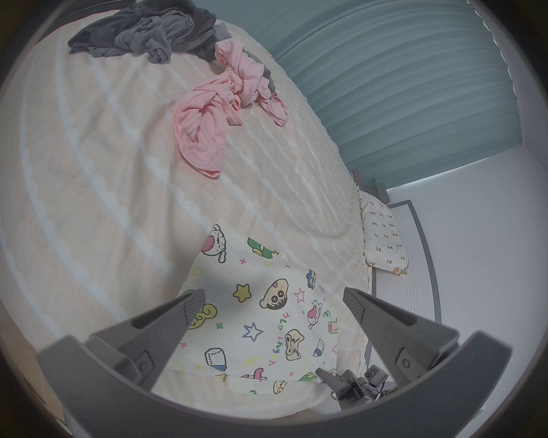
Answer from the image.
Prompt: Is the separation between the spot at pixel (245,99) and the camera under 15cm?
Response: no

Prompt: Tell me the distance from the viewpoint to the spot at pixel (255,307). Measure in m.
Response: That's 0.163m.

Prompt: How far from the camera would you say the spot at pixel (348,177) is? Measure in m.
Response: The camera is 1.041m from the spot at pixel (348,177).

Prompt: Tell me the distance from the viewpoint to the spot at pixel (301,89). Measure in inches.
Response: Approximately 39.8in.

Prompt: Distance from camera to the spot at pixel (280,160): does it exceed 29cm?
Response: yes

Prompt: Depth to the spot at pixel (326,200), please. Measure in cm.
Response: The spot at pixel (326,200) sits about 53.8cm away.

